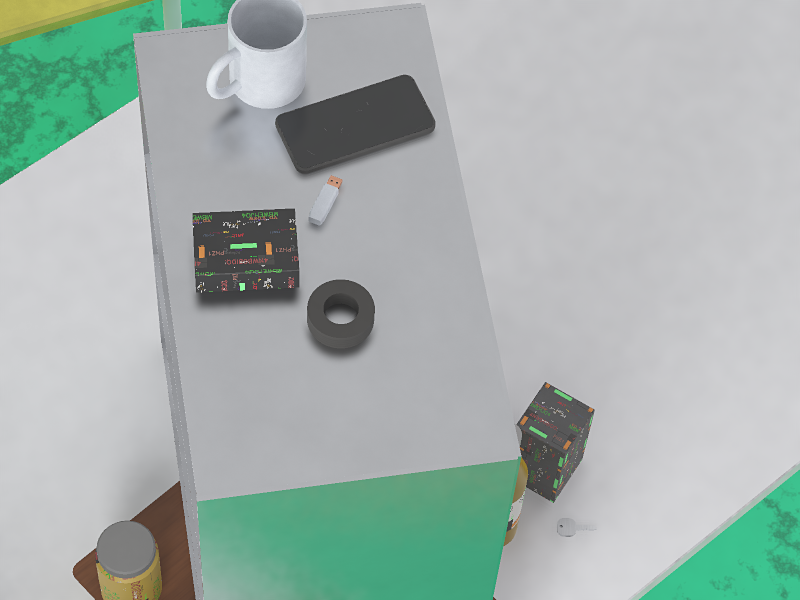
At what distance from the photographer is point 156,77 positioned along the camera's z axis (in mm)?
2247

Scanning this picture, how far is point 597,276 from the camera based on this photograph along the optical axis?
113.15 inches

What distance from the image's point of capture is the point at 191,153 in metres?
2.206

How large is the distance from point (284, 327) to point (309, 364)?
0.044 metres

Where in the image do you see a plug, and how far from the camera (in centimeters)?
[325, 200], 217.4 centimeters

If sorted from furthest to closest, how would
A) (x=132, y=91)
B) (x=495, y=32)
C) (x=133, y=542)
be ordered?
1. (x=132, y=91)
2. (x=495, y=32)
3. (x=133, y=542)

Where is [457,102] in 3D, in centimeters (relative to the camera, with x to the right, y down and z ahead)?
(7.3, -25.2, 299.5)

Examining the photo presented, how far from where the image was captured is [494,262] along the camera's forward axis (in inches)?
113.29

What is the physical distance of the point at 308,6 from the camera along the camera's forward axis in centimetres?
306.1

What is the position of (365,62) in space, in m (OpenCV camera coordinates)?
(-0.033, -0.230, 2.267)

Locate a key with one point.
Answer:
(571,527)

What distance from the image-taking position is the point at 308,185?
2194mm

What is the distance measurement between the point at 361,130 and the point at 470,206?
2.336ft

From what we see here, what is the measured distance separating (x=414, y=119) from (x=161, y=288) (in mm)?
490

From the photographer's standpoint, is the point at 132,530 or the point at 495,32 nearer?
the point at 132,530

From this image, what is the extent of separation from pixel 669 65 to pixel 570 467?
0.623 m

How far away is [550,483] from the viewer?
8.802 feet

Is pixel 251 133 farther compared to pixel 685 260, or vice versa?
pixel 685 260

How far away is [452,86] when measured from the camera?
3.007 meters
